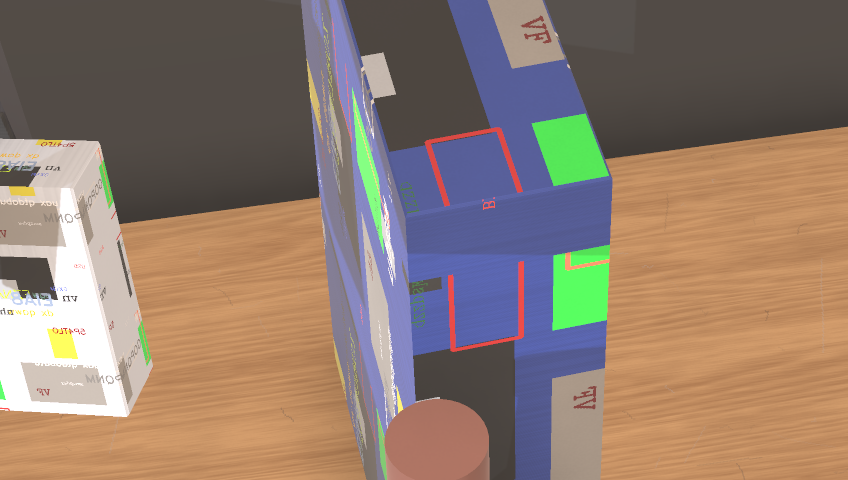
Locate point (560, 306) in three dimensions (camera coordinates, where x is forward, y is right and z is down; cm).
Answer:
(69.9, 4.0, 2.0)

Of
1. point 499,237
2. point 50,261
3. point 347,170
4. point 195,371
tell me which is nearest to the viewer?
point 499,237

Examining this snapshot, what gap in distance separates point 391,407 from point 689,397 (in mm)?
219

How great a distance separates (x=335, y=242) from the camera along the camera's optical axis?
35.07 inches

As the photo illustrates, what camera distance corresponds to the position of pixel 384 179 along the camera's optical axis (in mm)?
688

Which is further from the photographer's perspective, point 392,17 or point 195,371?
point 195,371

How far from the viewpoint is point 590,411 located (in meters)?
0.740

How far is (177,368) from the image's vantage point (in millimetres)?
997

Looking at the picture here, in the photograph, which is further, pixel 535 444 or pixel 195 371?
pixel 195 371

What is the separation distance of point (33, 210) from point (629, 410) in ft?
1.107

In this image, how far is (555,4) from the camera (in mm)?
1013

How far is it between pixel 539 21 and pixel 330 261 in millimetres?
247

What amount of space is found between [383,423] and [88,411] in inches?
4.71

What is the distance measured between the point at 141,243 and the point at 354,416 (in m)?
0.149

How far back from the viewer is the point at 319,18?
791mm

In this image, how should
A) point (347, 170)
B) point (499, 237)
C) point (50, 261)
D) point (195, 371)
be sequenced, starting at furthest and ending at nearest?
point (195, 371) → point (347, 170) → point (50, 261) → point (499, 237)

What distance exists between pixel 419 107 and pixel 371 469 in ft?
0.890

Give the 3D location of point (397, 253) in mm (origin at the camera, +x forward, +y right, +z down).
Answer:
(691, -8, 4)

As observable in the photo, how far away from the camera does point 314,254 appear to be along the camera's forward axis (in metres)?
1.037

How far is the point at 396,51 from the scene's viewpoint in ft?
2.290

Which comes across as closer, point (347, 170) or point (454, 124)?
point (454, 124)

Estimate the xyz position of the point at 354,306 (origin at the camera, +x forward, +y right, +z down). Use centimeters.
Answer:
(86.2, -2.5, 2.4)

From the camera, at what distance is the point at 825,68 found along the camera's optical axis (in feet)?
3.501
